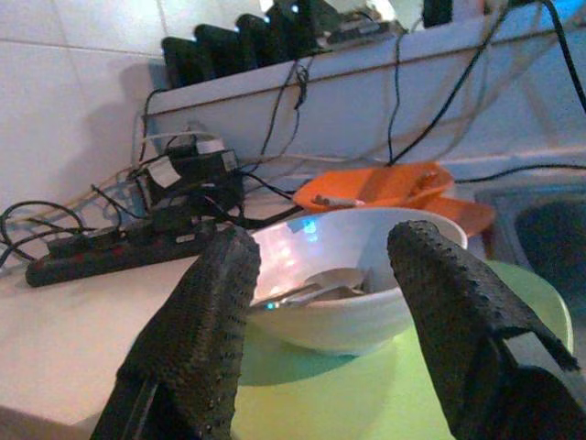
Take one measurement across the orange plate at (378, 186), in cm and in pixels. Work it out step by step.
Physical size ≈ 18.1 cm
Endpoints: (299, 190), (453, 183)
Size in the image = √((453 − 299)² + (190 − 183)²) = 154 px
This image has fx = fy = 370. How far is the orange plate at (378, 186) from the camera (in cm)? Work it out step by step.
Depth = focal length × physical size / size in the image = 370 × 18.1 / 154 = 43.5 cm
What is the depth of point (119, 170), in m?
0.710
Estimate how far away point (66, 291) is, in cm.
44.1
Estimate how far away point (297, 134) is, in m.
0.656
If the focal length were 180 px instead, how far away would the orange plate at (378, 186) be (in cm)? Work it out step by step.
Depth = focal length × physical size / size in the image = 180 × 18.1 / 154 = 21.2 cm
